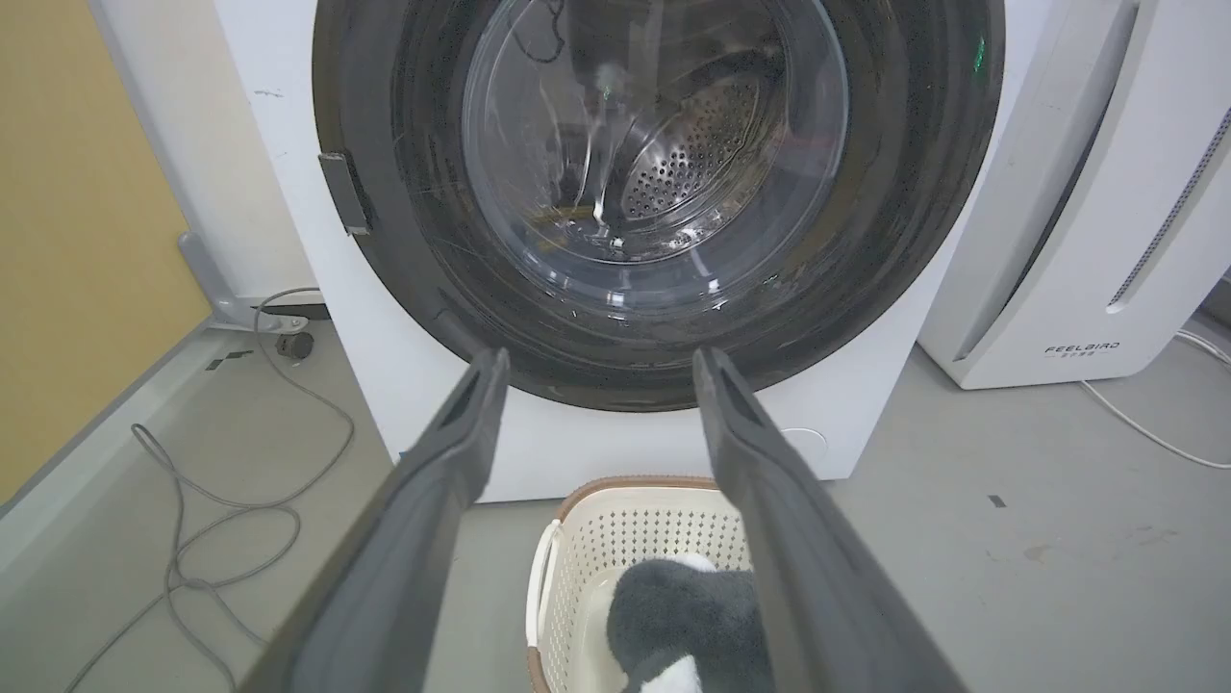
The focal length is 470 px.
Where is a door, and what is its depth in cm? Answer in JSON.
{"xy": [600, 356], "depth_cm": 45.9}
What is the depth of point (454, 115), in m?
0.360
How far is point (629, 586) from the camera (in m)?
0.480
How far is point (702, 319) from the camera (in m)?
0.450
